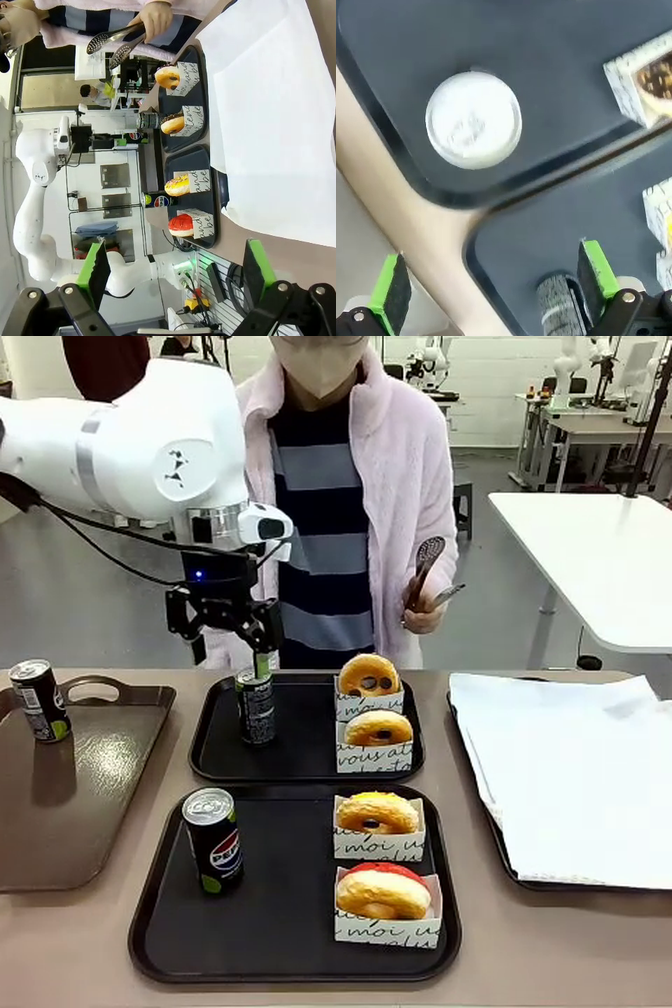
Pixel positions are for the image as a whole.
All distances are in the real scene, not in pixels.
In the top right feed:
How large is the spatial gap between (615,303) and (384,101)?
25.0 centimetres

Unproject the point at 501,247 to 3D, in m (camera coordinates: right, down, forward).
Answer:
(-0.001, 0.087, 0.338)

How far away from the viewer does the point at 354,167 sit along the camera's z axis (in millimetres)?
290

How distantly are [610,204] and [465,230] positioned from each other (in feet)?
0.524

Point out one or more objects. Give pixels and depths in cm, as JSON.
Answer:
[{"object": "black trays", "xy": [398, 44], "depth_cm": 24.9}]

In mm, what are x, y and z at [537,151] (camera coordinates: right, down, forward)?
(33, -16, 298)

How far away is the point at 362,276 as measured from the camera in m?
0.342

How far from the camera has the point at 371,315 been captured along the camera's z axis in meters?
0.100

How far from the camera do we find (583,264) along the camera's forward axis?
0.410 ft

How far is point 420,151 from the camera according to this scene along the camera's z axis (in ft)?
0.946

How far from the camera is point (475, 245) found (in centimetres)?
33.5

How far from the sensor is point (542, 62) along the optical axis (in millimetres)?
266

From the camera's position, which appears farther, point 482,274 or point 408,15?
point 482,274

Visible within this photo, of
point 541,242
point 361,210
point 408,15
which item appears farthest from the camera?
point 541,242

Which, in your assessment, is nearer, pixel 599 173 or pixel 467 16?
pixel 467 16

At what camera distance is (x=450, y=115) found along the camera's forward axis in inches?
6.34

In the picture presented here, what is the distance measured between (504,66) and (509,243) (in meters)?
0.186

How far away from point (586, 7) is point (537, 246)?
25.0 cm
